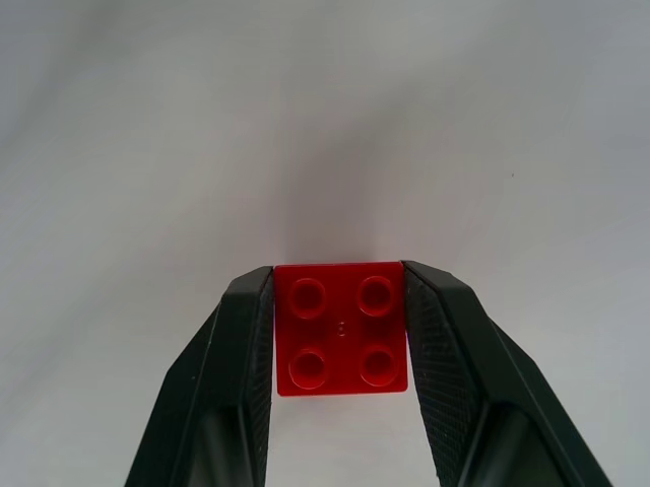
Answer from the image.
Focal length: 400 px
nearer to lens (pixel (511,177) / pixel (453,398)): Pixel (453,398)
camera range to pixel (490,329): 6.6 centimeters
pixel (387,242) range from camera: 13.7 centimeters
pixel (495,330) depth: 6.5 centimeters
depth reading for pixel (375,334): 9.4 centimeters
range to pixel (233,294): 7.6 centimeters
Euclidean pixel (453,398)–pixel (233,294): 4.3 centimeters
